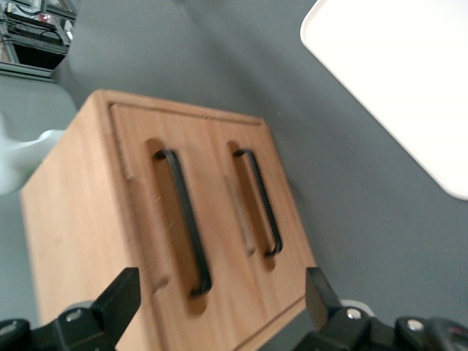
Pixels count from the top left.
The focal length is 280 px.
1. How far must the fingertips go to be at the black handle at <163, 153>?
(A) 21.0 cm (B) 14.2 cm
(A)
